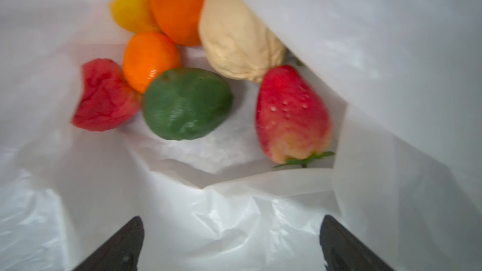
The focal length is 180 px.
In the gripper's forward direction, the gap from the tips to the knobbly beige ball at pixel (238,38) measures 0.09 meters.
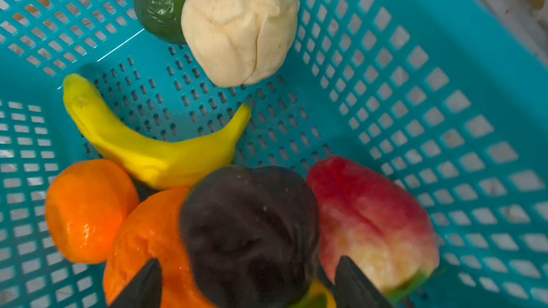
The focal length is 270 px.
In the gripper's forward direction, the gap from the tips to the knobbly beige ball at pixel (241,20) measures 0.08 meters.
